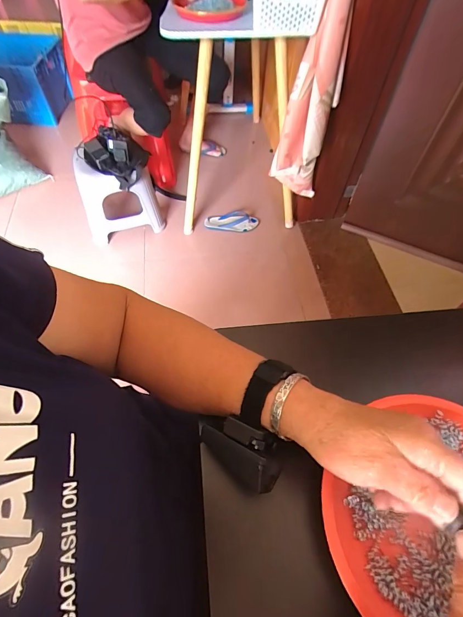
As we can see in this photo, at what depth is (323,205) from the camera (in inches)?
58.33

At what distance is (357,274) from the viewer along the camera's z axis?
1.43 metres

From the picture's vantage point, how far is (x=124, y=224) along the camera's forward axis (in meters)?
1.39

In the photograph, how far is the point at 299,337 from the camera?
0.41 meters

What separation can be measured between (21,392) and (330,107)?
119.3cm

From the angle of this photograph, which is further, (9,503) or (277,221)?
(277,221)

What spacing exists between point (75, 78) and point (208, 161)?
0.77 metres

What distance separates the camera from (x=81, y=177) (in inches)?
49.60

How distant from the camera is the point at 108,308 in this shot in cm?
30.4

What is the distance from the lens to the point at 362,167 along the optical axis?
52.55 inches

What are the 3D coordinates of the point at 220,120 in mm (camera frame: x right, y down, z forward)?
(-70, -1148, 2027)

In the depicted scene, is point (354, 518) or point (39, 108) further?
point (39, 108)

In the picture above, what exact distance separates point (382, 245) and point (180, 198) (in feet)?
3.20

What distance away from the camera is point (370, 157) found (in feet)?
4.30

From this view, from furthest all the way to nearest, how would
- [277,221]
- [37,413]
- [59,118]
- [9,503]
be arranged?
1. [59,118]
2. [277,221]
3. [37,413]
4. [9,503]

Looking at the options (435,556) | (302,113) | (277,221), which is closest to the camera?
(435,556)

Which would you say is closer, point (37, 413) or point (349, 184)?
point (37, 413)

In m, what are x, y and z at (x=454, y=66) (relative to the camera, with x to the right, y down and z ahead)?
(0.726, -0.788, 1.090)

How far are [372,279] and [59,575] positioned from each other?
1418 mm

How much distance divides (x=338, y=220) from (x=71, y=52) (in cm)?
123.0

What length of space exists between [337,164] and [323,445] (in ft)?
4.27

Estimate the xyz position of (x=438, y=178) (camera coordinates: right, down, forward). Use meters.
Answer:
(0.738, -0.466, 1.195)

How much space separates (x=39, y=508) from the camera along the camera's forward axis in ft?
0.56
